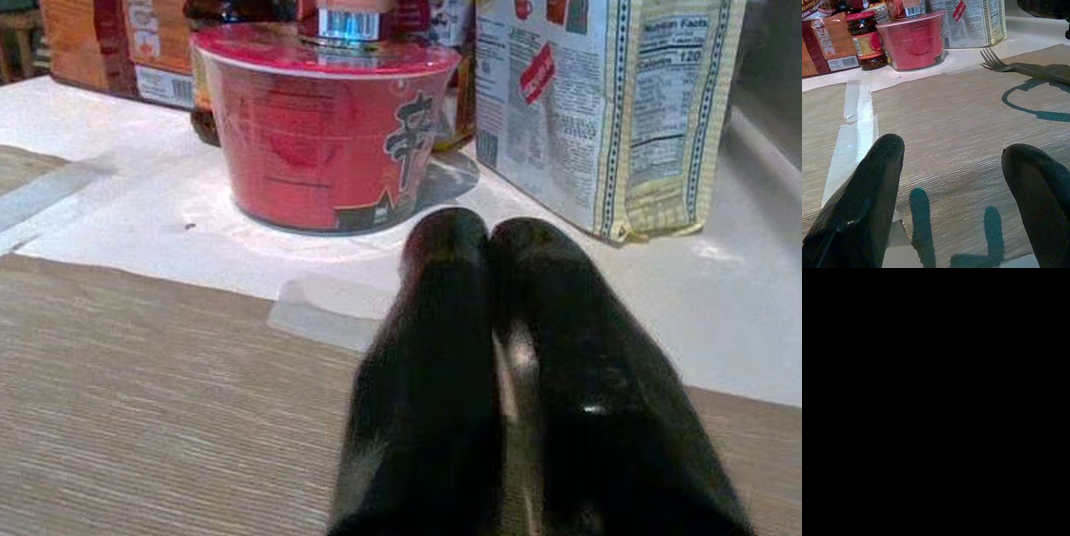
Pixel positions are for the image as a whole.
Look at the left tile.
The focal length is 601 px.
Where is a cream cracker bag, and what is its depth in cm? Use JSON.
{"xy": [623, 36], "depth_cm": 26.9}
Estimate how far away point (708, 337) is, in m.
0.246
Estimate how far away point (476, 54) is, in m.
0.377
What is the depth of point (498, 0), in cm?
34.3
